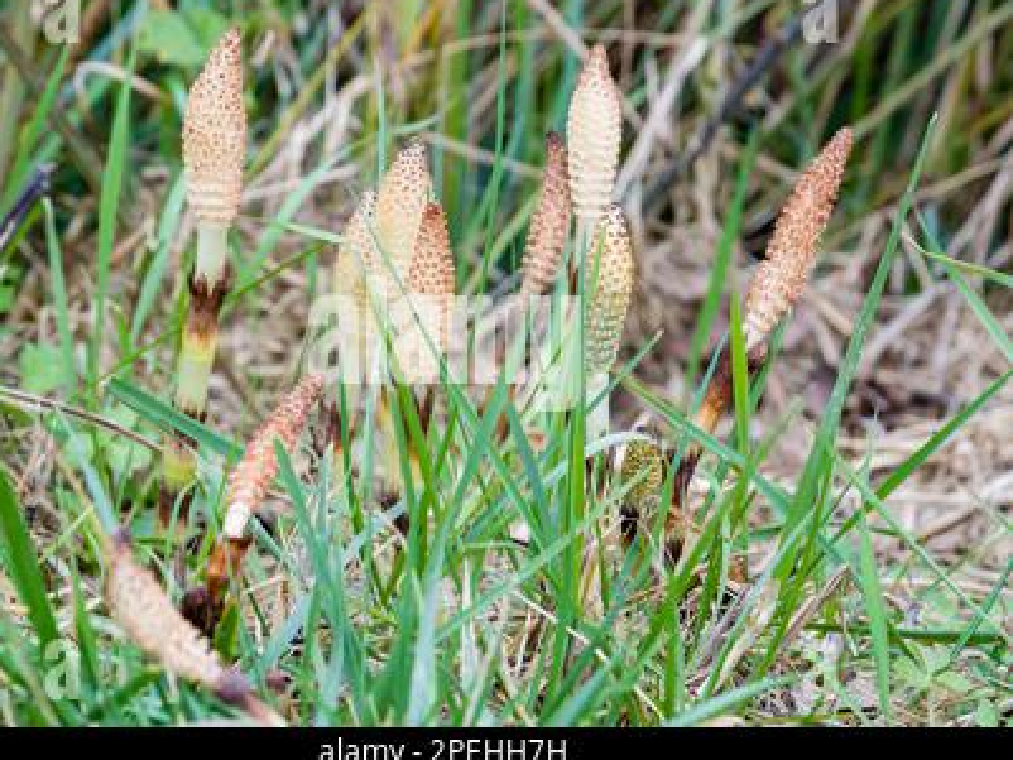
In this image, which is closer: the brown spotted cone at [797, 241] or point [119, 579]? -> Point [119, 579]
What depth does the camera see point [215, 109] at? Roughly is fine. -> ~0.73 meters
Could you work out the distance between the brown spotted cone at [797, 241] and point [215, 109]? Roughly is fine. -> ~0.17 meters
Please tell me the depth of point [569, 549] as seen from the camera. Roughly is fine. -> ~0.71 meters
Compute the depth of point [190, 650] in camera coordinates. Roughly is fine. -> ~0.65 meters
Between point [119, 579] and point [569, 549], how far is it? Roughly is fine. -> ~0.13 meters
